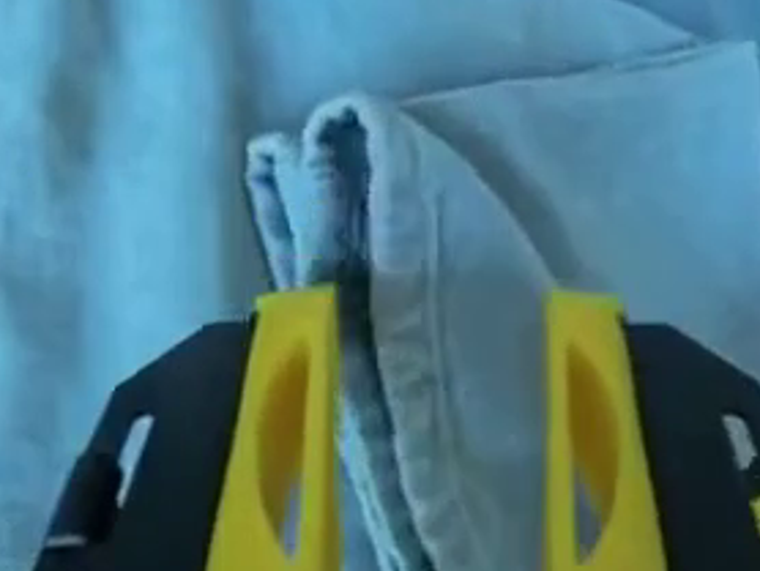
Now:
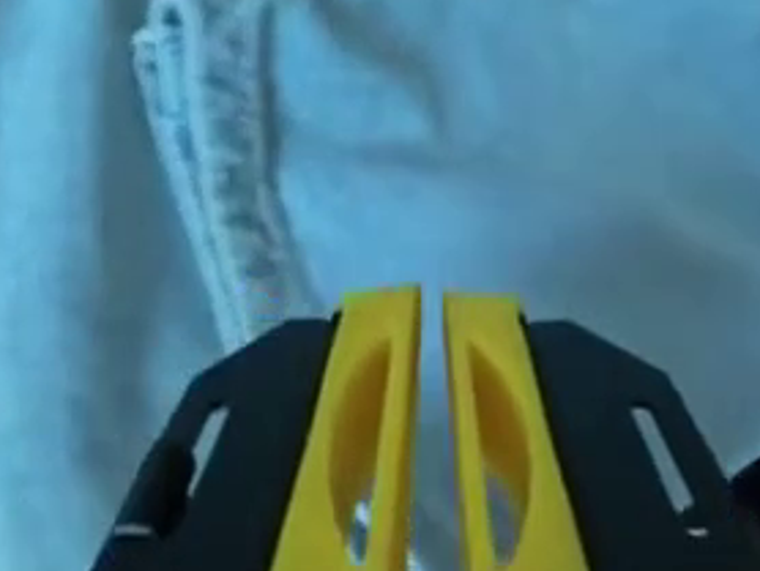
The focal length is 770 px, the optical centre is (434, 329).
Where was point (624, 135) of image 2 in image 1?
[646, 254]
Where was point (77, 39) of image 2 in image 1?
[198, 142]
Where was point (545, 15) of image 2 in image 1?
[594, 134]
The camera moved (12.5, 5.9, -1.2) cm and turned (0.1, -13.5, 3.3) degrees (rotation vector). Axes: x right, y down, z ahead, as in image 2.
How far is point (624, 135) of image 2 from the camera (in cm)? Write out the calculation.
Match in image 1: (646, 254)
Lens distortion: small
Without the rotation = (646, 254) rotated by (-0.1, 13.5, -3.3) degrees = (853, 229)
Parallax in x = 853 − 624 = 229 px
Pixels from centre = 853 − 434 = 419 px
Depth = (focal length × move right − pixels from centre × move ahead) / parallax = (770 × 12.5 − 419 × (-1.2)) / 229 = (9625 − (-502.8)) / 229 = 10127.8 / 229 = 44.2 cm
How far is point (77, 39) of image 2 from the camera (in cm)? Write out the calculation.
Match in image 1: (198, 142)
Lens distortion: too large to triangulate
Depth ≈ 29.1 cm
